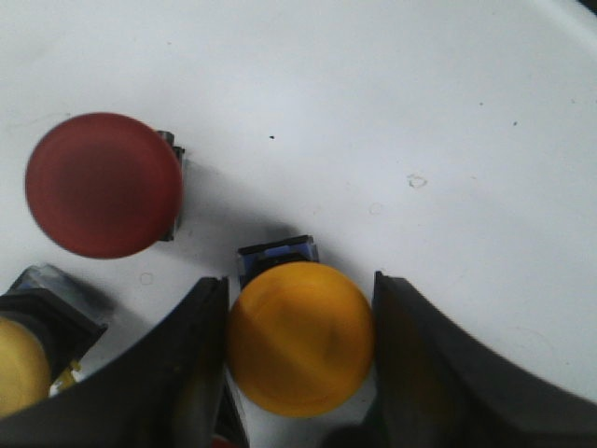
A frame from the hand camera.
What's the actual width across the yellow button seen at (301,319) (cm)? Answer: 3.7 centimetres
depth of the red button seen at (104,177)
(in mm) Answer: 116 millimetres
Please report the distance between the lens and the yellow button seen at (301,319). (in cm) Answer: 11.4 centimetres
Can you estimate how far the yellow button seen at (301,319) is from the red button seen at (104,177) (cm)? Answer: 6.1 centimetres
